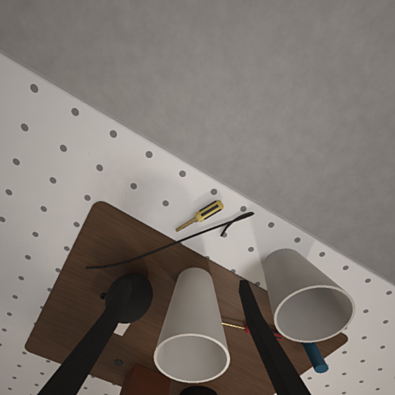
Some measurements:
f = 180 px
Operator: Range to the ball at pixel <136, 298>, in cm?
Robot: Maybe 25 centimetres.
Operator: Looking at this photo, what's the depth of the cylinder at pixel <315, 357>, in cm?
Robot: Its depth is about 31 centimetres.
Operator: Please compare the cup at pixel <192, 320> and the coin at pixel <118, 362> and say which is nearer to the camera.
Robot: The cup, it seems.
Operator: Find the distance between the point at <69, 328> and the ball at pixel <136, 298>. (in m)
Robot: Roughly 0.22 metres.
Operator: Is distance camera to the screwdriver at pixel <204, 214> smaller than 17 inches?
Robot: yes
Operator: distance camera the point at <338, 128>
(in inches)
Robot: I'd estimate 33 inches.
